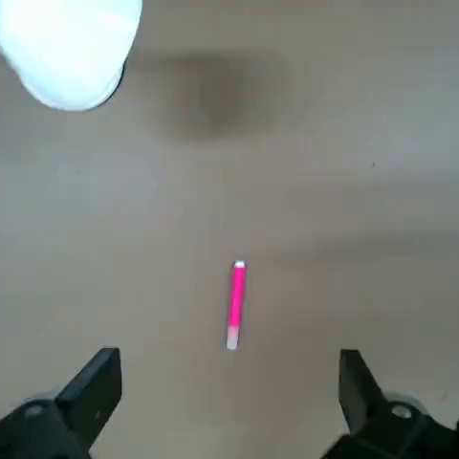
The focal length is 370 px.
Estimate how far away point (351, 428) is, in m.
0.120
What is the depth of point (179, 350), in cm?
55.8
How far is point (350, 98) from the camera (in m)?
0.527
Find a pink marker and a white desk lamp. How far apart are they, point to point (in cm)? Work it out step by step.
Pink marker: pixel (238, 276), depth ≈ 53.9 cm
White desk lamp: pixel (66, 48), depth ≈ 23.2 cm
Difference across the image ≈ 20.3 cm
Depth difference = 53.9 - 23.2 = 30.7 cm
Total distance = √(difference across the image² + depth difference²) = √(20.3² + 30.7²) = 36.8 cm
